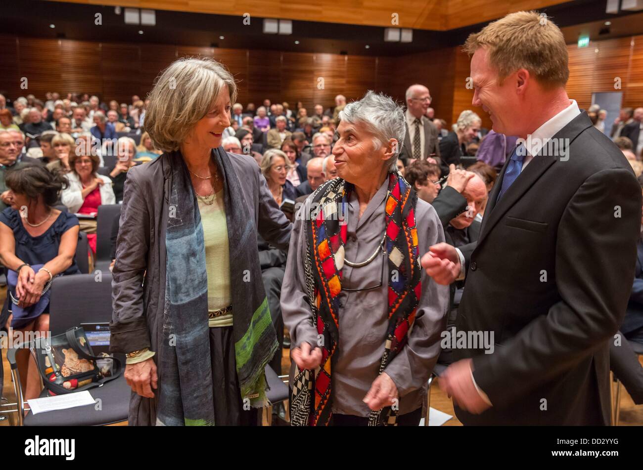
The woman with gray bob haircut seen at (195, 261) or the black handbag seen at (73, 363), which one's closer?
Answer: The woman with gray bob haircut.
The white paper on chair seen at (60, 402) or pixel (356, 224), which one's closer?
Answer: Pixel (356, 224).
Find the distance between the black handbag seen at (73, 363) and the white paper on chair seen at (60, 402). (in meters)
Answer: Around 0.15 meters.
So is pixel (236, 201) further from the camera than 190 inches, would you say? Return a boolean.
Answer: False
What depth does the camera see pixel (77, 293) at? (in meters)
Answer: Around 2.85 meters.
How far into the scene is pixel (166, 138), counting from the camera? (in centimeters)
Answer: Around 203 centimeters.
